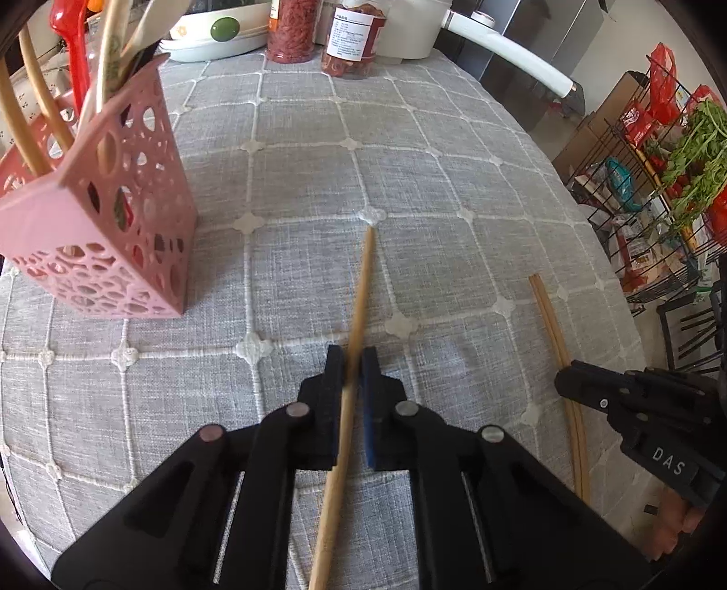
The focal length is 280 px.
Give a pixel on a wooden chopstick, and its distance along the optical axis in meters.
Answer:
(358, 295), 0.139 meters

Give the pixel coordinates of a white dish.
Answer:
(213, 46)

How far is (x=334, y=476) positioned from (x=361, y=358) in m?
0.055

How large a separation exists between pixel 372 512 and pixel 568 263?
234 mm

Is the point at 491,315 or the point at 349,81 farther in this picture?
the point at 349,81

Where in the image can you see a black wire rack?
(655, 183)

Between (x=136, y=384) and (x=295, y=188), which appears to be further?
(x=295, y=188)

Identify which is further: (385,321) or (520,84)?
(520,84)

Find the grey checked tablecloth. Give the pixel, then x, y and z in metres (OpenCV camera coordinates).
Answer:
(317, 181), at (-0.021, -0.066, 0.169)

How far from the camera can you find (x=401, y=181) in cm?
18.3

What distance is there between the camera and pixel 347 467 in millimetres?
104

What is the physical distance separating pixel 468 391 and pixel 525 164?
0.821 feet

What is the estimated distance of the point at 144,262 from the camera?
0.270 ft

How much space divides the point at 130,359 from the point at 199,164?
0.132m

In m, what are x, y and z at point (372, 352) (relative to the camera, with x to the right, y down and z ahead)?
(0.009, 0.028, 0.116)

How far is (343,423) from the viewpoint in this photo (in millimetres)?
112

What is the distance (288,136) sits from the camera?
0.600 feet

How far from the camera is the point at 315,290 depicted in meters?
0.138

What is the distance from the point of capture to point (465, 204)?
187mm

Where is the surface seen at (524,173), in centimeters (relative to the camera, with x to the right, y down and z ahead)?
(17.7, -11.4, 22.9)

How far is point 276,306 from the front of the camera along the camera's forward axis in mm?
130

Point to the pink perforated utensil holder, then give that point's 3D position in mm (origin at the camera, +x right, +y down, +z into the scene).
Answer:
[136,204], at (-74, -28, 73)
